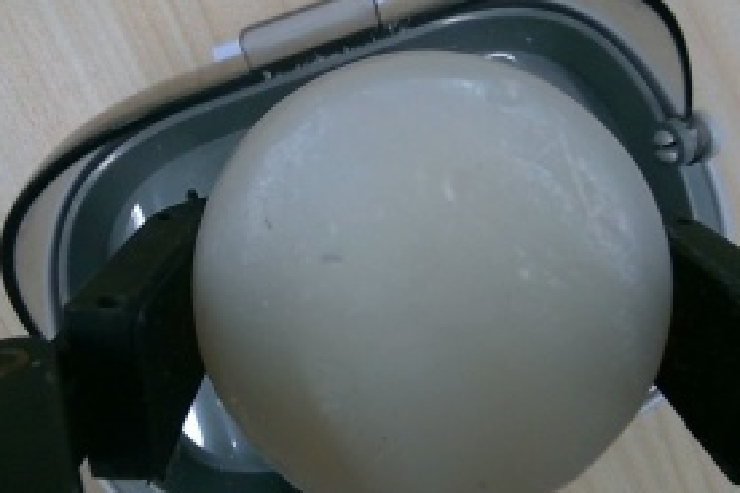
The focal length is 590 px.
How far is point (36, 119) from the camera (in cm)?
14.4
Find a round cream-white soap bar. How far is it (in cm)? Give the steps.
Position in the image: (433, 274)
Opposite edges: (194, 285), (668, 285)
Size in pixels = 668 − 194 = 474 px
True size ≈ 6.3 cm
Depth = focal length × true size / size in pixels = 590 × 6.3 / 474 = 7.8 cm
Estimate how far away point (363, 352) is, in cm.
7.3
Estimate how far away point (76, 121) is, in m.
0.145
